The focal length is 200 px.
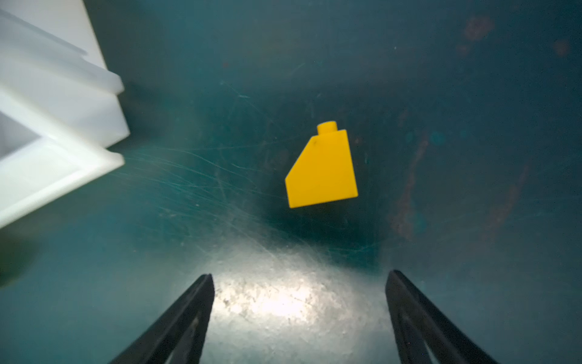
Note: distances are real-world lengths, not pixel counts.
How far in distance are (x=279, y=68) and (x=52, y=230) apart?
0.661 feet

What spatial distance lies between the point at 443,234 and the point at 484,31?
0.108 metres

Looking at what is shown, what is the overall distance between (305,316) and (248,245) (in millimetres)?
54

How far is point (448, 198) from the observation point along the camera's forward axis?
4.55 inches

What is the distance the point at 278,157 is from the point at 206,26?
0.095m

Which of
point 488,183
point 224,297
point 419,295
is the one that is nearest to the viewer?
point 419,295

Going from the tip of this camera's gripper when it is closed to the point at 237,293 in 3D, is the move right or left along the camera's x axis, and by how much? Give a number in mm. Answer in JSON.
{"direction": "left", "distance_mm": 34}

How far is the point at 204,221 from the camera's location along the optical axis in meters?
0.136

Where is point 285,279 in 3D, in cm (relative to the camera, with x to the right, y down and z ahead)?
(-0.4, 6.5, 12.8)

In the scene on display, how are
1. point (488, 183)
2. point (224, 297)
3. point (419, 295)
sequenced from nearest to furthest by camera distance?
point (419, 295), point (488, 183), point (224, 297)

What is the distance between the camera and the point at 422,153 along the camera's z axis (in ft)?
0.386

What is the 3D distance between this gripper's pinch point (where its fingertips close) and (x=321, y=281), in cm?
3.9

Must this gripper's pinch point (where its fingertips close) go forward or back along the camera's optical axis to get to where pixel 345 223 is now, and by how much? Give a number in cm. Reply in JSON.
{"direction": "forward", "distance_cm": 2.9}

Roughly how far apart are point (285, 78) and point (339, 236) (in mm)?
97

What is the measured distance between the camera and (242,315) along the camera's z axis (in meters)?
0.132

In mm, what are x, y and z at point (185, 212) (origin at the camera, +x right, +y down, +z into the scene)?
(-72, 28, 138)

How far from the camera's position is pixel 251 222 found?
5.18 inches

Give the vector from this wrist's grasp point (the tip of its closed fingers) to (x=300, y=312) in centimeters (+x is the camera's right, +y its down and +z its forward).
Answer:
(0.7, 3.3, 3.3)

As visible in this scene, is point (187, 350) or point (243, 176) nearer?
point (187, 350)

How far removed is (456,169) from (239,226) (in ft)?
0.438

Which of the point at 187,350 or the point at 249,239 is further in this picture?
the point at 249,239

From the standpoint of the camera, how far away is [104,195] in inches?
5.77

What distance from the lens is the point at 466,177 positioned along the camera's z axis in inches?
4.50

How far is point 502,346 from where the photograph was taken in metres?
0.112

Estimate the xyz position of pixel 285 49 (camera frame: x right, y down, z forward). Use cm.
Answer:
(-0.4, -7.0, 12.8)

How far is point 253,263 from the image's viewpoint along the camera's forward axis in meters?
0.131
